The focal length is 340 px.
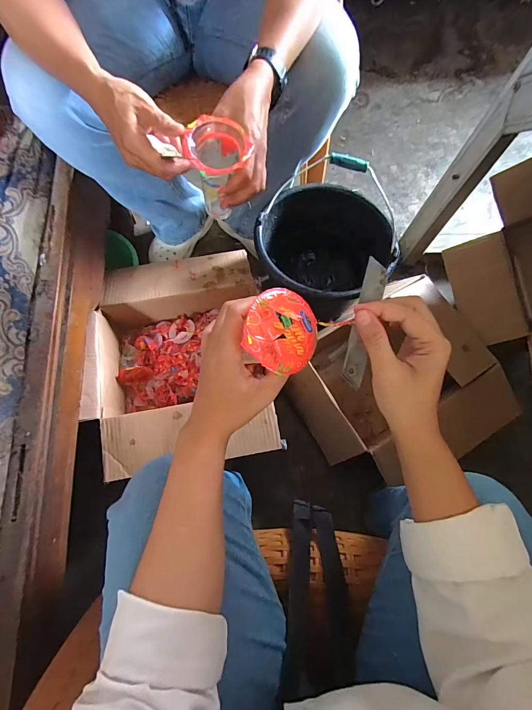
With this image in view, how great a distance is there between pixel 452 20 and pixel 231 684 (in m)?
1.88

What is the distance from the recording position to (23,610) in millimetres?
416

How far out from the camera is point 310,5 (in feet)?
1.47

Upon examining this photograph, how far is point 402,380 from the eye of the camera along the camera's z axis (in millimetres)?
252

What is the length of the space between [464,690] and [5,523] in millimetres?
523

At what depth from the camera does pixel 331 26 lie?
0.49m

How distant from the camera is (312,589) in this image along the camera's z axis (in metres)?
0.39

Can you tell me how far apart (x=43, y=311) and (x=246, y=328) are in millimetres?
424

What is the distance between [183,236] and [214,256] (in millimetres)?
122

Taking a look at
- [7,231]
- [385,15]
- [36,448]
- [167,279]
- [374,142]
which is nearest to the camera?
[36,448]

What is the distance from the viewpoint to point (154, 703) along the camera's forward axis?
8.51 inches

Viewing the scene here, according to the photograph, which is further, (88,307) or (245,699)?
(88,307)

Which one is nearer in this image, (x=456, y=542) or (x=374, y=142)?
(x=456, y=542)

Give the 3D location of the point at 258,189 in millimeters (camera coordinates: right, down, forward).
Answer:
(-11, -218, 442)

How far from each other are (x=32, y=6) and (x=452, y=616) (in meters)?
0.76

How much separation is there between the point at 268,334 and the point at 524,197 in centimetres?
68.2

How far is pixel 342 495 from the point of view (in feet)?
2.31

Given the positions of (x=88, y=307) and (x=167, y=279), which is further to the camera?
(x=167, y=279)

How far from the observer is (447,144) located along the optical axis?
3.388ft

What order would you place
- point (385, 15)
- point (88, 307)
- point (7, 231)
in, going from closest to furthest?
1. point (7, 231)
2. point (88, 307)
3. point (385, 15)

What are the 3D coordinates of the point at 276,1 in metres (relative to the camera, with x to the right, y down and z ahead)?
(0.014, -0.475, 0.451)

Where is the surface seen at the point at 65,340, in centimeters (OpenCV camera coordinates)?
(-33.2, -2.3, 55.3)

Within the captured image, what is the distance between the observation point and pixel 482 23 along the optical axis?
3.930 feet
